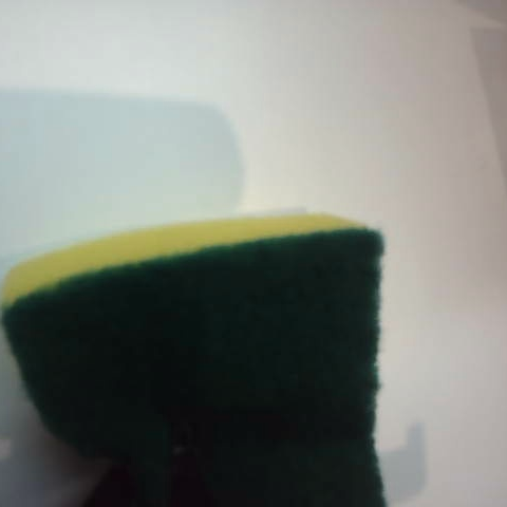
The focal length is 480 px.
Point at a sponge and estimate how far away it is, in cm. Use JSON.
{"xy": [211, 342], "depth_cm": 8.1}
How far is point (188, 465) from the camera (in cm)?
8.3
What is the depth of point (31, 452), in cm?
9.6
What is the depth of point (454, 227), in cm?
14.7
